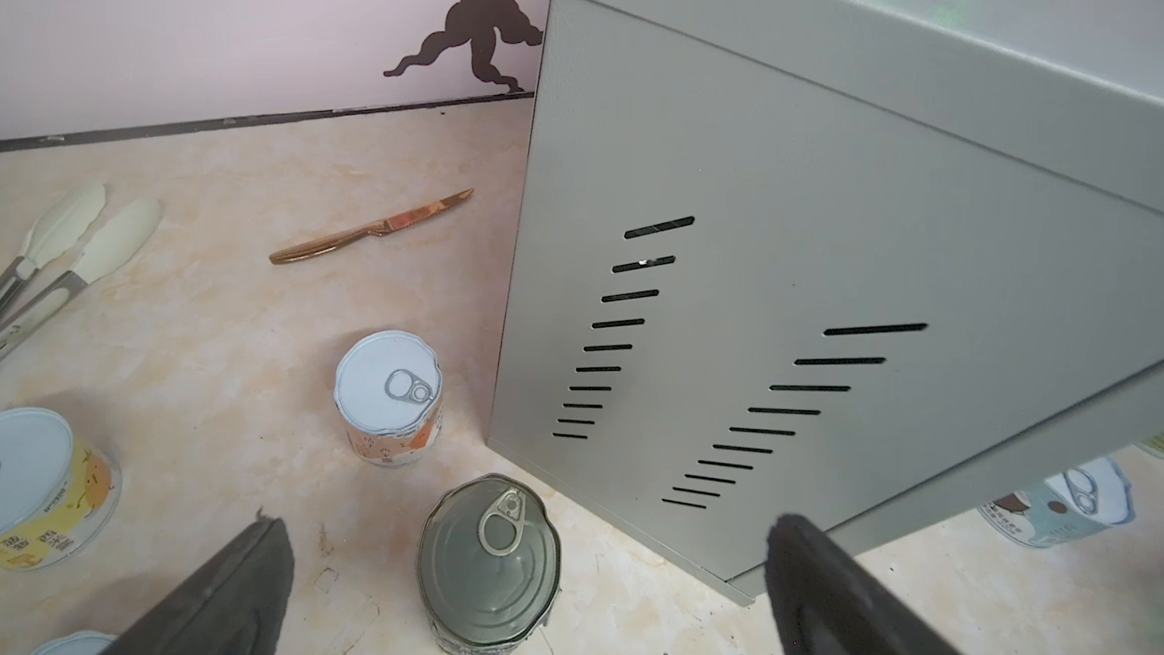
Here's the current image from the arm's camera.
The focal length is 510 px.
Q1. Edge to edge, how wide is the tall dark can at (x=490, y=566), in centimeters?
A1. approximately 7.3 centimeters

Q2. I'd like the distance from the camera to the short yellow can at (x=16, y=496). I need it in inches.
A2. approximately 11.4 inches

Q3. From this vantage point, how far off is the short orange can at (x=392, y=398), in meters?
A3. approximately 0.350 meters

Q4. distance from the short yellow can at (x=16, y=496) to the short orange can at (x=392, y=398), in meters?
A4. approximately 0.212 meters

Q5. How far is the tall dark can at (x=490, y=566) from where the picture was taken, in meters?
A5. approximately 0.254 meters

